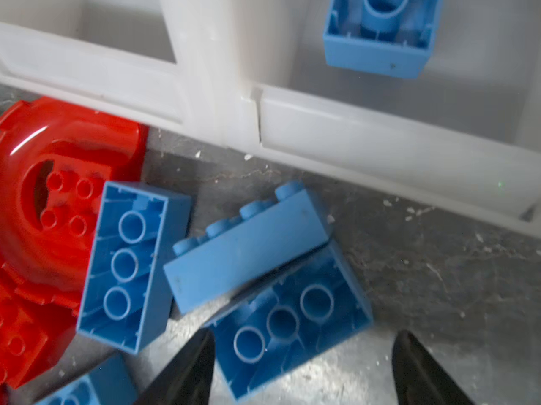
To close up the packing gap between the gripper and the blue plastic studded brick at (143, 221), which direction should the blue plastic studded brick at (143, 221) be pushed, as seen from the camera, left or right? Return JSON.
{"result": "right"}
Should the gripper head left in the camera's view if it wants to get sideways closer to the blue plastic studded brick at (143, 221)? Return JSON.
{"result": "yes"}
